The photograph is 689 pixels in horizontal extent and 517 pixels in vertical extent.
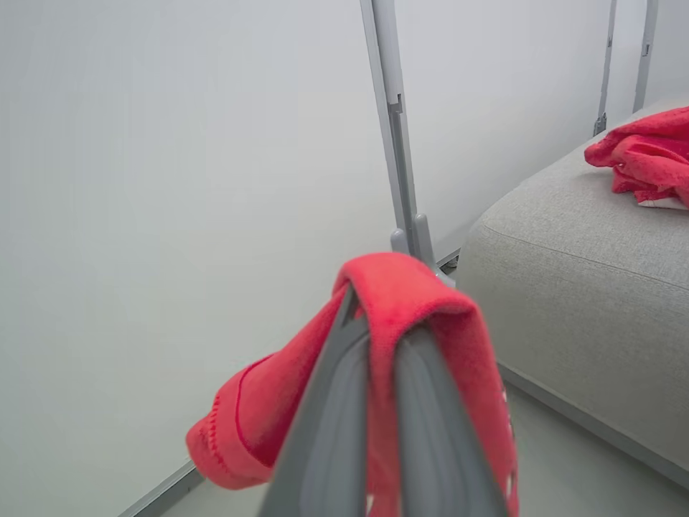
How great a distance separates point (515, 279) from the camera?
0.453 m

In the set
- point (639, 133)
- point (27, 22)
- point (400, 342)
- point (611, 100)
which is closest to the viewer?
point (400, 342)

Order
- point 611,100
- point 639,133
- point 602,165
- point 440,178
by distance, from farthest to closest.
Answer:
point 611,100 → point 440,178 → point 602,165 → point 639,133

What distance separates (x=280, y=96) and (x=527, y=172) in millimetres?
846

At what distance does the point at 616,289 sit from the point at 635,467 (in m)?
0.322

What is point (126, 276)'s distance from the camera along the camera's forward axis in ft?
1.533

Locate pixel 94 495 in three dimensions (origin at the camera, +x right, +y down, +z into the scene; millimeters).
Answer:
(-346, 328, 520)

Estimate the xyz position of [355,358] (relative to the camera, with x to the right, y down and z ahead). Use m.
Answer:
(0.002, 0.020, 0.070)

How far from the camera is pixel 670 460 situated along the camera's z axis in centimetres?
36.2

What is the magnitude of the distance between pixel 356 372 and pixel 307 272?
0.571 m

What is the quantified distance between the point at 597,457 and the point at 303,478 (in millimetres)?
647

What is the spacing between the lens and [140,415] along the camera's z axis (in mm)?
528

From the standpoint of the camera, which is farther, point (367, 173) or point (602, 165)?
point (367, 173)

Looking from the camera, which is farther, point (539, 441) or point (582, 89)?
point (582, 89)

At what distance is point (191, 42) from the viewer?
43.1 centimetres

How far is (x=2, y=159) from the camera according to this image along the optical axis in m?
0.368

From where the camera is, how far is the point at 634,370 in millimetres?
354

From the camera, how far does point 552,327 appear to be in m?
0.424

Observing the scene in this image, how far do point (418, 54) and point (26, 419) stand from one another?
79.8cm

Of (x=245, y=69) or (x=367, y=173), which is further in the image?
(x=367, y=173)

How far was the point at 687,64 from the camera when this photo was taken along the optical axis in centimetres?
96.4

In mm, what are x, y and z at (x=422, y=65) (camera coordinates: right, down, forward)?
(149, -376, 658)

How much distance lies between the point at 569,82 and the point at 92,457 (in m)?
1.462
